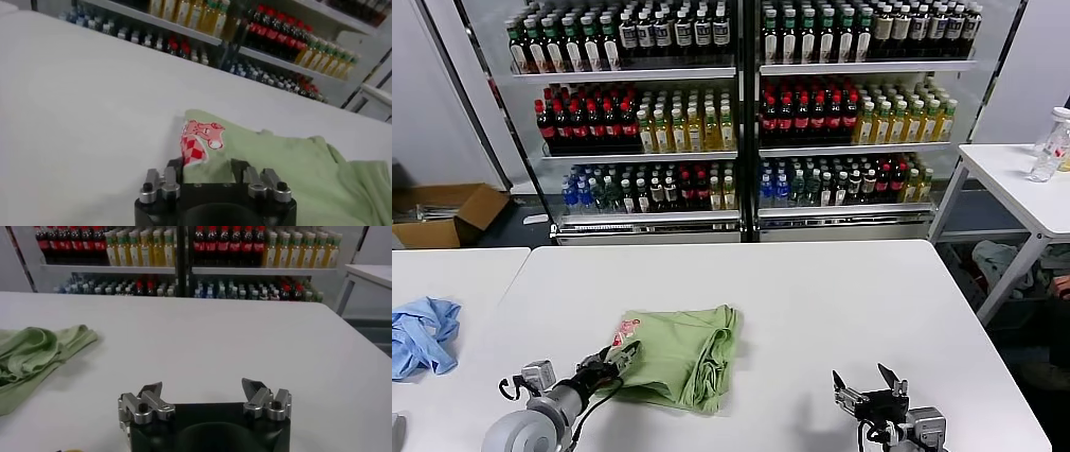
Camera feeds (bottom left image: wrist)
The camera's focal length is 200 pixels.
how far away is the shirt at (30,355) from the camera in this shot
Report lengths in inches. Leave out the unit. 13.6
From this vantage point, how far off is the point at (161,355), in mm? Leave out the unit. 385
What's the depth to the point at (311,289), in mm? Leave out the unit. 1368
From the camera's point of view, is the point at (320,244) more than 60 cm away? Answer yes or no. Yes
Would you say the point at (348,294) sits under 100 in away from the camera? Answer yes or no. Yes
